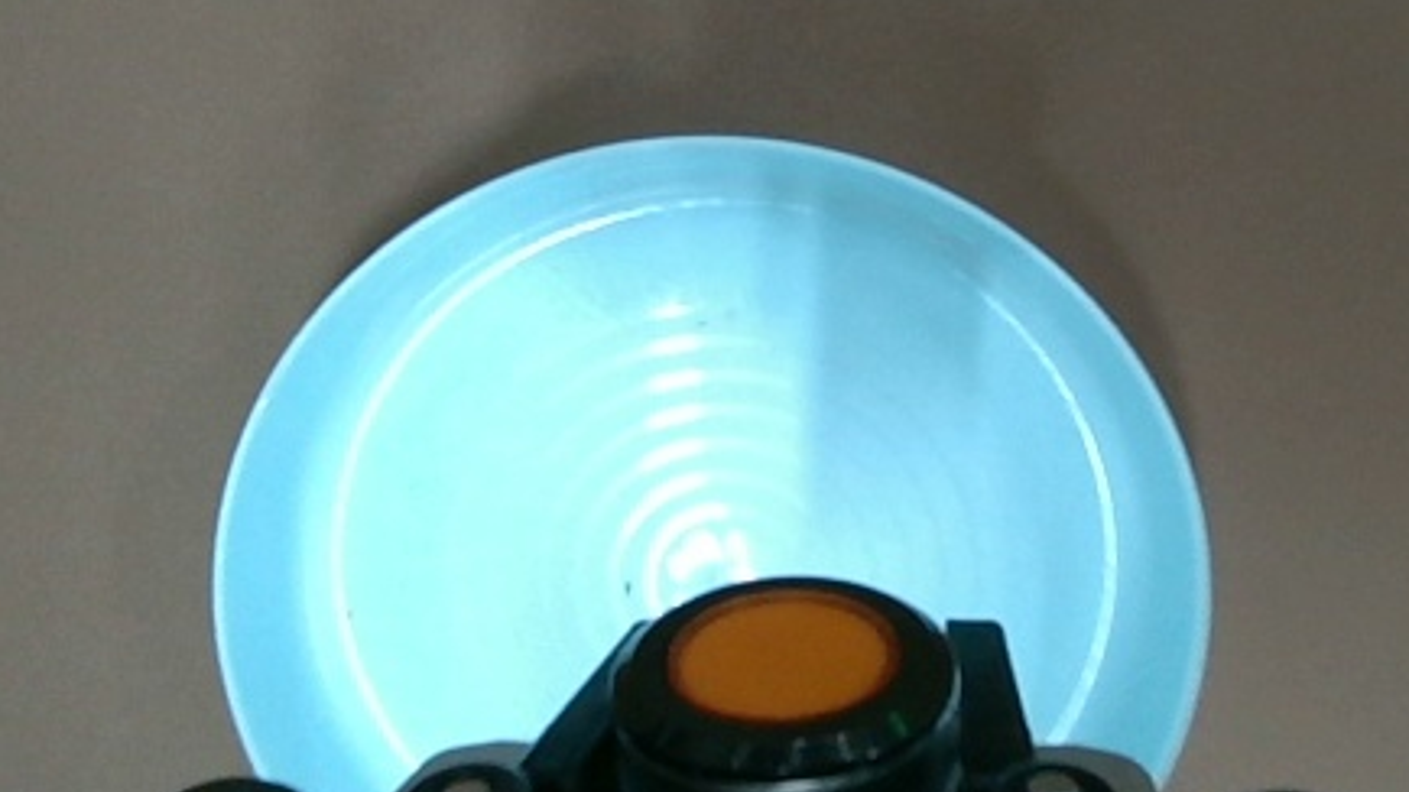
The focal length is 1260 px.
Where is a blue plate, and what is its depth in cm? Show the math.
Position in the image: (650, 374)
Edge pixels: (225, 495), (1181, 443)
Size in pixels = √((1181 - 225)² + (495 - 443)²) = 957 px
Actual size ≈ 17.9 cm
Distance from the camera = focal length · actual size / size in pixels = 1260 · 17.9 / 957 = 23.6 cm
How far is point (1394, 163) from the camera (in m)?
0.25
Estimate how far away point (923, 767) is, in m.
0.12
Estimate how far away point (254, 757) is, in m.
0.24
